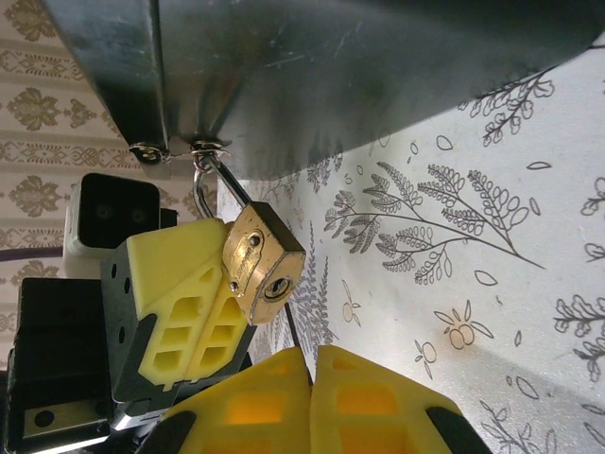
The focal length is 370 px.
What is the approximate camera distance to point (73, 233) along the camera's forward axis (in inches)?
7.31

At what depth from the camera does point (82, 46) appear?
6.4cm

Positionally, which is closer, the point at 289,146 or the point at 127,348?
the point at 127,348

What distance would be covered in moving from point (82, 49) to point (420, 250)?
0.306 feet

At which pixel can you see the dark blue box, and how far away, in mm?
(378, 66), 74 mm

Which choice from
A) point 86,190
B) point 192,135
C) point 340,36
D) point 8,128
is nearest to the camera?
point 340,36

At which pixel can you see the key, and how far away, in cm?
[294, 329], 21.6 cm

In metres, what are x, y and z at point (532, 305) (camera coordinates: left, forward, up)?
(-0.046, 0.073, -0.016)

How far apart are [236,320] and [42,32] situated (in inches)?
27.47

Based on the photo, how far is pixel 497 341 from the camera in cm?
8.1

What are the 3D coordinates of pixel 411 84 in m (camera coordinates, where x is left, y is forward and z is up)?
(-0.024, 0.081, 0.031)

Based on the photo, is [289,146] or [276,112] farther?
[289,146]

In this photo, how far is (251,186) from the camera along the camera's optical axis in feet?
1.130

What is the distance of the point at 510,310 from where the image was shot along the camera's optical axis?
78 mm

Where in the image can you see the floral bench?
(492, 285)

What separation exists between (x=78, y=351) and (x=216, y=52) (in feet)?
0.457

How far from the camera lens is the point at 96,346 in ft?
0.508

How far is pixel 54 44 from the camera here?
1.967 ft

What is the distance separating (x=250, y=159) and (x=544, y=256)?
12.8 cm

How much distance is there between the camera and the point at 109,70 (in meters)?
0.073
